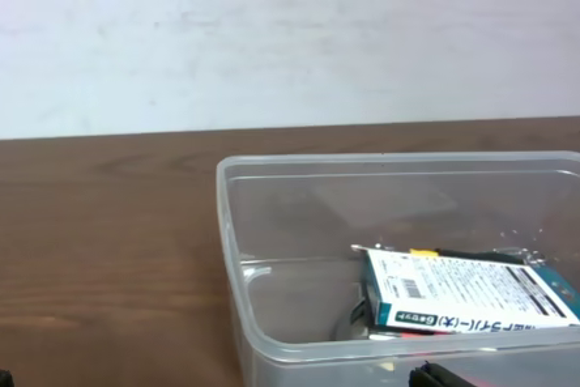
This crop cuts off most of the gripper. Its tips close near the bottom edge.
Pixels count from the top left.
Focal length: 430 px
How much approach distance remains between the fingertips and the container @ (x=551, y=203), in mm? Still 268 millimetres.
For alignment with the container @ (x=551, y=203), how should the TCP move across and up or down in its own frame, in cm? It's 28.1 centimetres right and 6.2 centimetres down in the gripper's frame.
